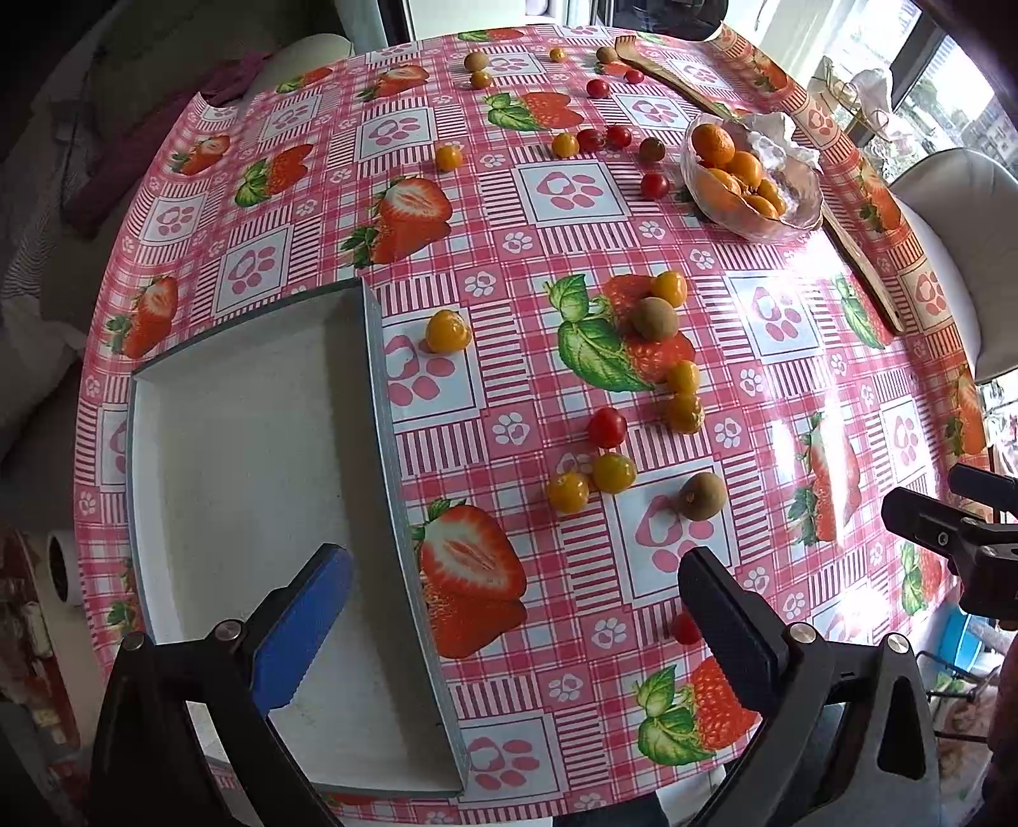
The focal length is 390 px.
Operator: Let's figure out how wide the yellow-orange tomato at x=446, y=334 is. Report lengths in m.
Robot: 0.025
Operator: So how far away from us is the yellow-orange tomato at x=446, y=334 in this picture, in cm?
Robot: 20.4
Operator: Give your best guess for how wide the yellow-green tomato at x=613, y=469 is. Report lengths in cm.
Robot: 2.2
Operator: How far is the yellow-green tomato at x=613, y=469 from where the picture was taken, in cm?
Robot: 19.3
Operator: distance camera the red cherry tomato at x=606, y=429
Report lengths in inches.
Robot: 7.8
